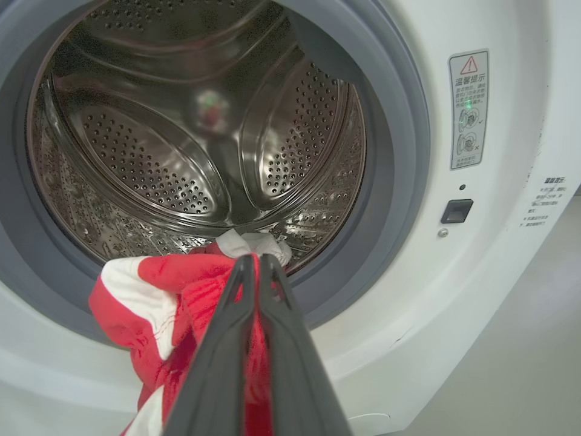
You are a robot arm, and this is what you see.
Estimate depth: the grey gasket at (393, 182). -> 22.4 cm
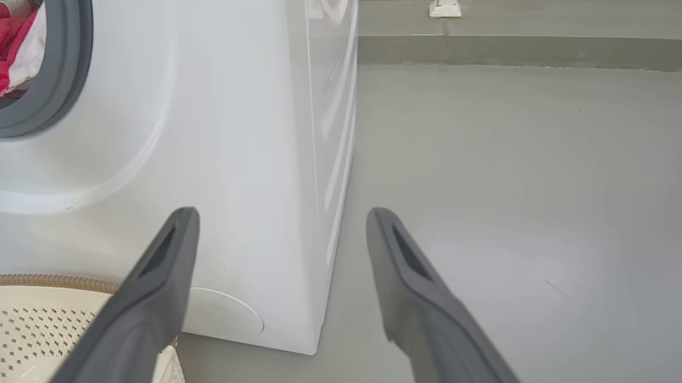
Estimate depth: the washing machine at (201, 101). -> 24.9 cm
